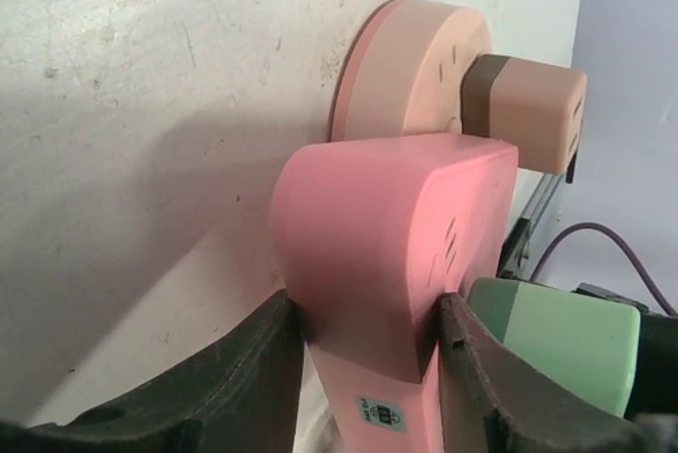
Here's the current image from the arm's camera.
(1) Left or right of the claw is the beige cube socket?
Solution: right
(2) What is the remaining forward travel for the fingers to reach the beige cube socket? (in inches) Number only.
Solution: 4.2
